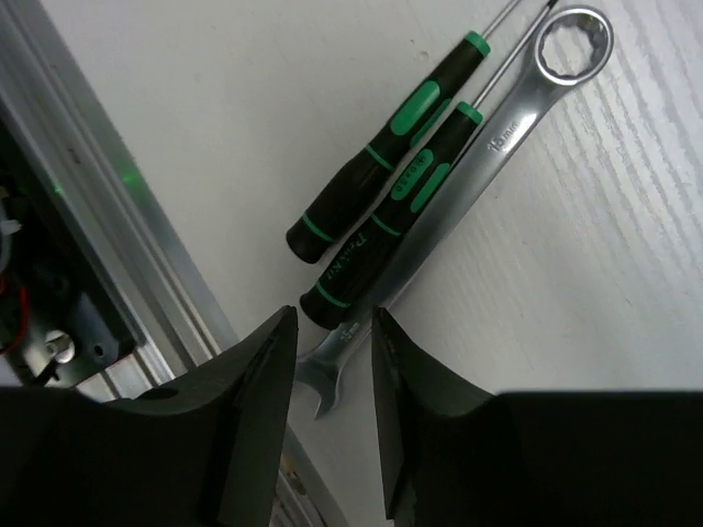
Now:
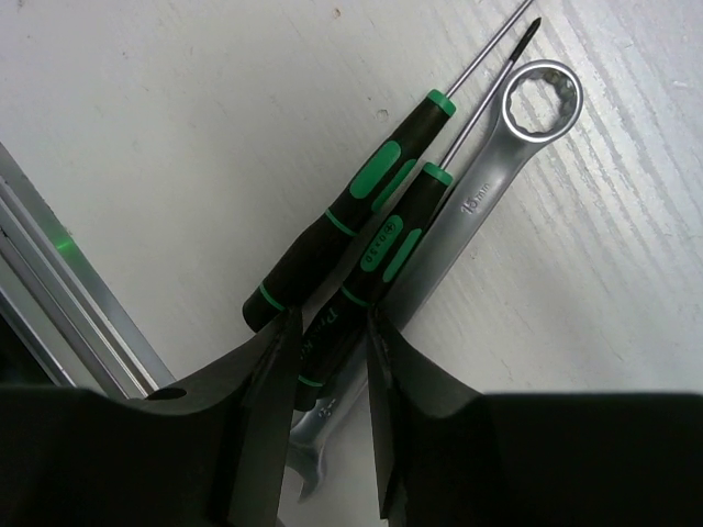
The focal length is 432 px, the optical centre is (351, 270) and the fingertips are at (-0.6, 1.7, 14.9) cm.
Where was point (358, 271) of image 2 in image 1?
[388, 200]
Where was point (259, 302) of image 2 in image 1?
[303, 230]
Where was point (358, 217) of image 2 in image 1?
[396, 152]
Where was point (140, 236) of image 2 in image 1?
[198, 167]
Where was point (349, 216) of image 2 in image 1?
[388, 151]
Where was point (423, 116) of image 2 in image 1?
[460, 57]
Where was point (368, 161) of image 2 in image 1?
[407, 100]
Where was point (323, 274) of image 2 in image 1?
[361, 206]
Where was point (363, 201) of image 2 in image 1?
[402, 138]
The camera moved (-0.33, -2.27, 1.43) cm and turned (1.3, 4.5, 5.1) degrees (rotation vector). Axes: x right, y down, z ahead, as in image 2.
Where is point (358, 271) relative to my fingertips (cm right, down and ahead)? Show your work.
In image 1: (388, 200)
Lens distortion: small
Without the rotation = (388, 200) rotated by (-1.3, -4.5, -5.1) degrees = (348, 209)
Parallax in y = 209 − 271 = -62 px
Pixels from centre = 209 − 270 = -61 px
Depth = (focal length × move down − pixels from centre × move ahead) ÷ parallax = (432 × (-2.27) − (-61) × 1.43) ÷ (-62) = (-980.64 − (-87.23)) ÷ (-62) = -893.41 ÷ (-62) = 14.4 cm
Right of the camera = (x − centre x) × depth ÷ focal length = (358 − 351) × 14.4 ÷ 432 = 0.2 cm
Down from the camera = (y − centre y) × depth ÷ focal length = (271 − 270) × 14.4 ÷ 432 = 0.0 cm
From the fingertips = (right, down, depth) − fingertips = (0.2, 0.0, 14.4) − (-0.6, 1.7, 14.9) = (0.8, -1.7, -0.5) cm
Would closing now pinch that exact spot? maybe
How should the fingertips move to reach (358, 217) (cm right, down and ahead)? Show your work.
In image 1: (396, 152)
Lens distortion: small
Without the rotation = (396, 152) rotated by (-1.3, -4.5, -5.1) degrees = (352, 161)
Parallax in y = 161 − 217 = -56 px
Pixels from centre = 161 − 270 = -109 px
Depth = (focal length × move down − pixels from centre × move ahead) ÷ parallax = (432 × (-2.27) − (-109) × 1.43) ÷ (-56) = (-980.64 − (-155.87)) ÷ (-56) = -824.77 ÷ (-56) = 14.7 cm
Right of the camera = (x − centre x) × depth ÷ focal length = (358 − 351) × 14.7 ÷ 432 = 0.2 cm
Down from the camera = (y − centre y) × depth ÷ focal length = (217 − 270) × 14.7 ÷ 432 = -1.8 cm
From the fingertips = (right, down, depth) − fingertips = (0.2, -1.8, 14.7) − (-0.6, 1.7, 14.9) = (0.8, -3.5, -0.2) cm
Would closing now pinch that exact spot? no
